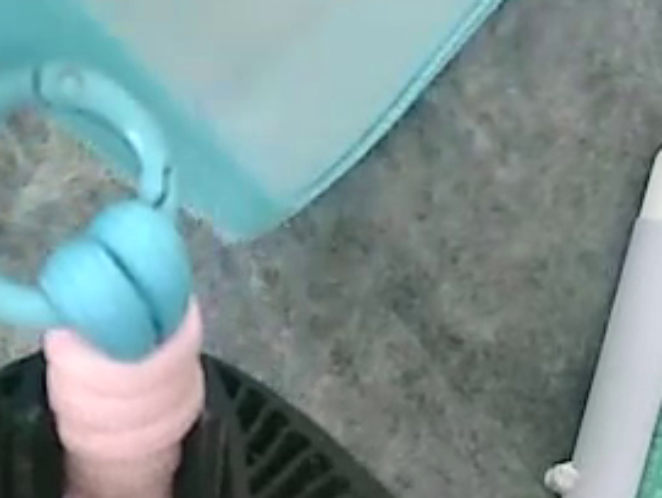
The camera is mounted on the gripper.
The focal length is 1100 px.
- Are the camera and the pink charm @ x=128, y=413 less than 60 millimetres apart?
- No
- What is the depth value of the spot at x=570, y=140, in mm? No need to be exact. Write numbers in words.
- Two hundred nine millimetres
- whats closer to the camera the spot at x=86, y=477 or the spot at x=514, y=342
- The spot at x=86, y=477
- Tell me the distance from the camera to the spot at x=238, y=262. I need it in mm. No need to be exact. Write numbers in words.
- One hundred ninety-seven millimetres
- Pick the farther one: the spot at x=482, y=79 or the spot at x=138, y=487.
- The spot at x=482, y=79
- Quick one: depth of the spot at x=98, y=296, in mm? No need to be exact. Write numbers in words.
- One hundred six millimetres
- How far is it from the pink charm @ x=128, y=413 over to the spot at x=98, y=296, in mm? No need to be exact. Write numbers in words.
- Seventeen millimetres
